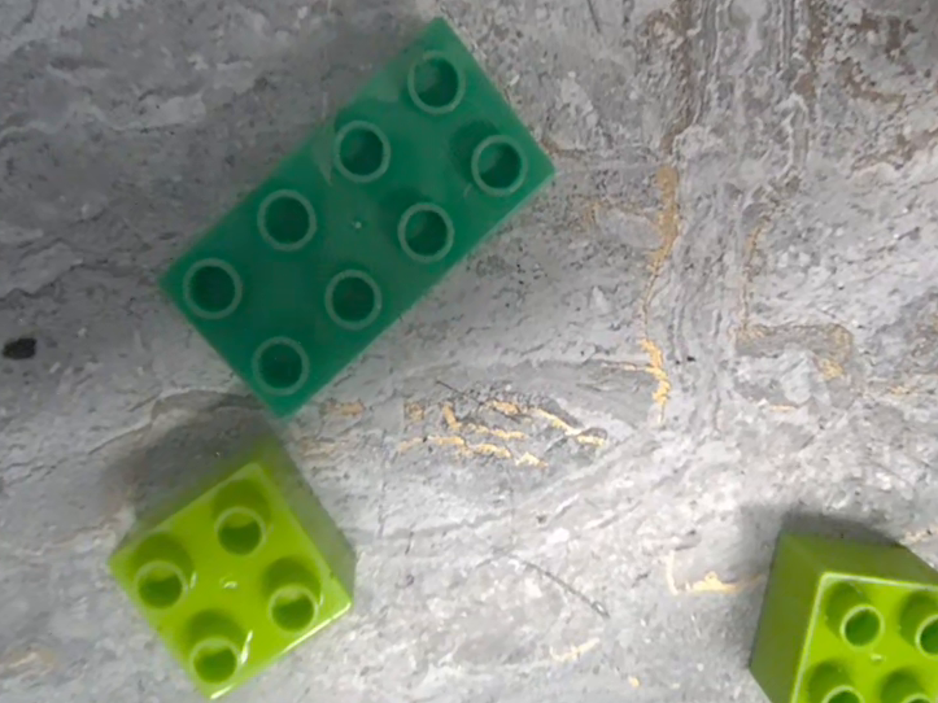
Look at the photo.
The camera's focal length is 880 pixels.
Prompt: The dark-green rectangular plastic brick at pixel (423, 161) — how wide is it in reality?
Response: about 29 millimetres

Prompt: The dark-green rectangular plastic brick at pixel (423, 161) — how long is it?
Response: about 60 millimetres

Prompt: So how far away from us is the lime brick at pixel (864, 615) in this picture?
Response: about 169 millimetres

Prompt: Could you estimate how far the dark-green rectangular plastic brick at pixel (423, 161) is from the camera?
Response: about 143 millimetres

